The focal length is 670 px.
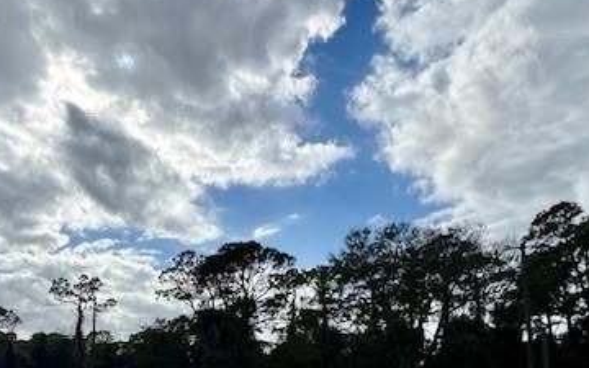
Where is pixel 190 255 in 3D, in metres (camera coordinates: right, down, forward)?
(-11.45, 7.96, 72.15)

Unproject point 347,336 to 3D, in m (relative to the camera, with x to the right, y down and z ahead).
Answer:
(4.81, 13.98, 60.74)

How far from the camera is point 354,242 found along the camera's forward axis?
60.6 m

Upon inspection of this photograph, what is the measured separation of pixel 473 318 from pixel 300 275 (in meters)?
18.2

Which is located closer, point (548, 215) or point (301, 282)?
point (548, 215)

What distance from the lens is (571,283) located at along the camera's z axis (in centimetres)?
5561

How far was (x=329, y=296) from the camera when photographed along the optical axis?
6396cm

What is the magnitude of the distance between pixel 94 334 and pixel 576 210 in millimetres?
51740

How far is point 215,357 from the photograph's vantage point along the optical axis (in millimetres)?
62320

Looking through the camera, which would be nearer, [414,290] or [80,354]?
[414,290]

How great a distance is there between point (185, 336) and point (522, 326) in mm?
34328

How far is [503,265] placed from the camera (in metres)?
55.7

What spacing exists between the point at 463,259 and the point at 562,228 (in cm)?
823

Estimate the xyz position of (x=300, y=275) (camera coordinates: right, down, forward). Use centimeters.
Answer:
(52, 945, 6798)

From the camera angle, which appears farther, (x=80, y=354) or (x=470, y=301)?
(x=80, y=354)

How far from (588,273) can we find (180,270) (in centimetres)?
3990

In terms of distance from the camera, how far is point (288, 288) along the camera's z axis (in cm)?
6867

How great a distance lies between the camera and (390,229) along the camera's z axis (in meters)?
59.4

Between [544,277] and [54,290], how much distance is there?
5243 centimetres

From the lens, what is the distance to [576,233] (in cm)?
5509

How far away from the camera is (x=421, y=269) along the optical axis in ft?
188
